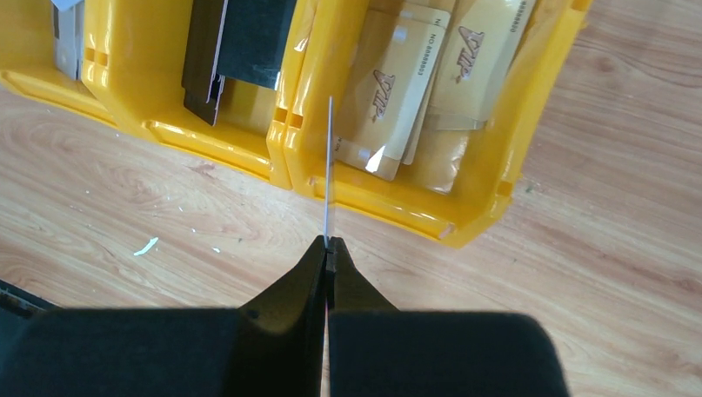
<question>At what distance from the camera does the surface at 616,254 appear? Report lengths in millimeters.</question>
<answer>260 mm</answer>
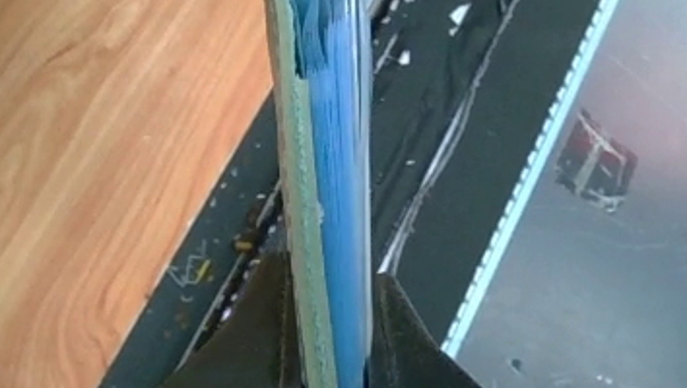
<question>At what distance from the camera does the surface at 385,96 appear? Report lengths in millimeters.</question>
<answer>431 mm</answer>
